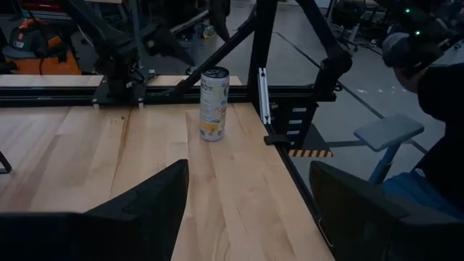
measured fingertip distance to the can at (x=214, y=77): 0.36 m
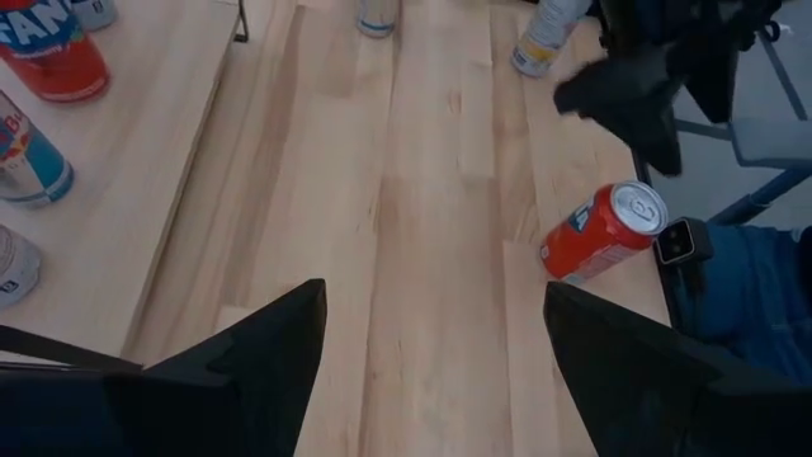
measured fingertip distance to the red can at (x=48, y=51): 0.40 m
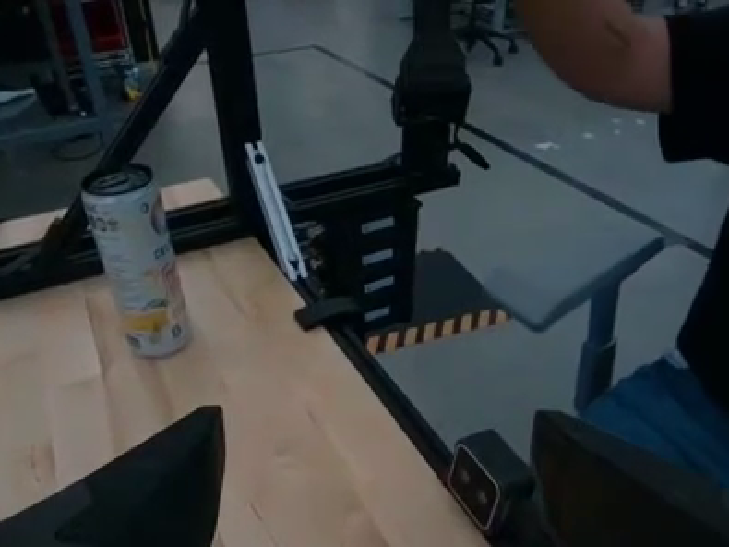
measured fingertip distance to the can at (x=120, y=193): 0.39 m
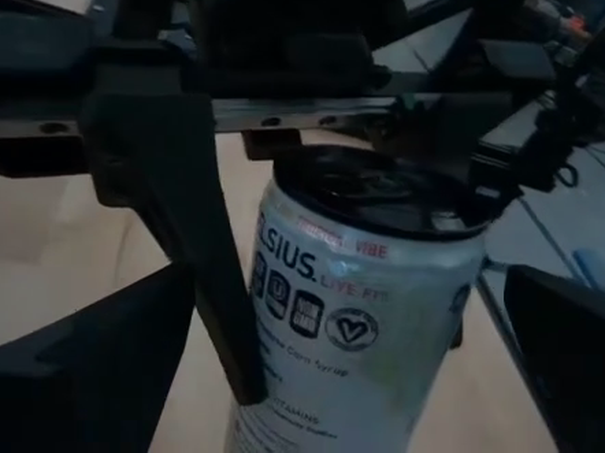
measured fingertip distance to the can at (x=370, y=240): 0.02 m
